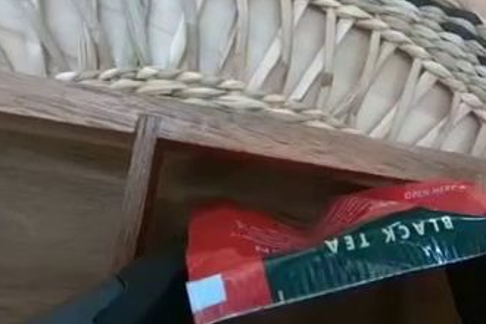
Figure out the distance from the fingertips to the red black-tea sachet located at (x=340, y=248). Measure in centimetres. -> About 3.7 cm
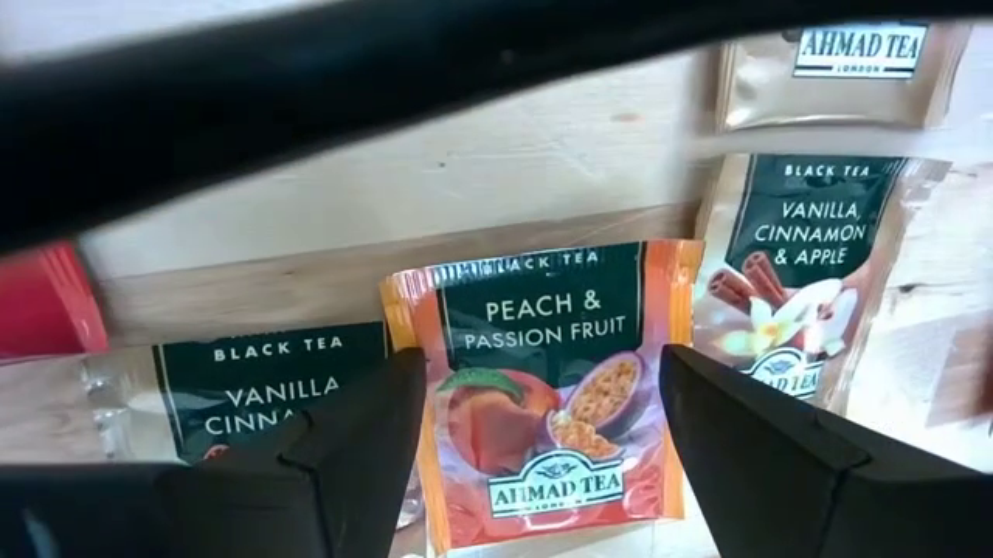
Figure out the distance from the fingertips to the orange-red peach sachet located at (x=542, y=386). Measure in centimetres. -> About 0.4 cm
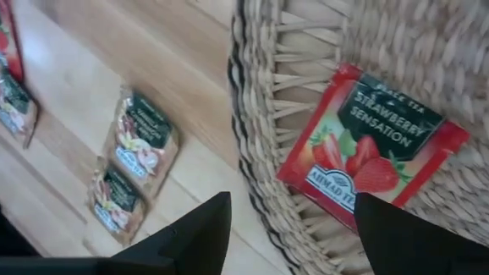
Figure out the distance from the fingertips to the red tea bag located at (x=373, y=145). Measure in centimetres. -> About 5.7 cm
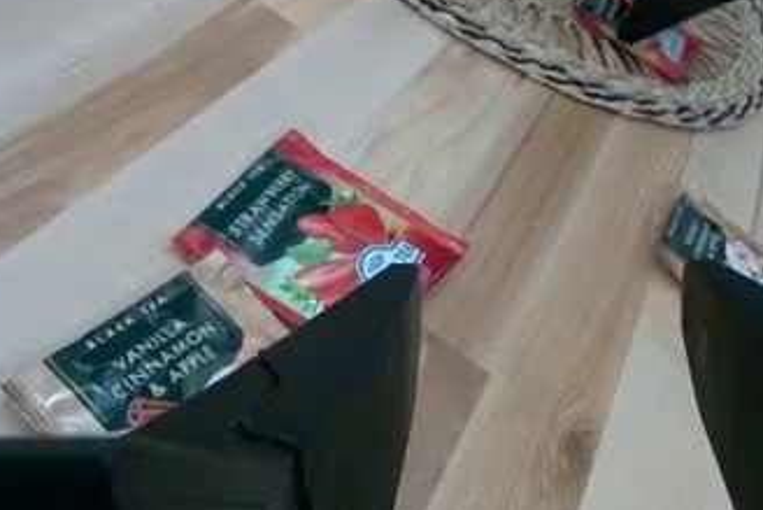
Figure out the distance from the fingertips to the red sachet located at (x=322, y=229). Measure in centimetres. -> About 15.5 cm
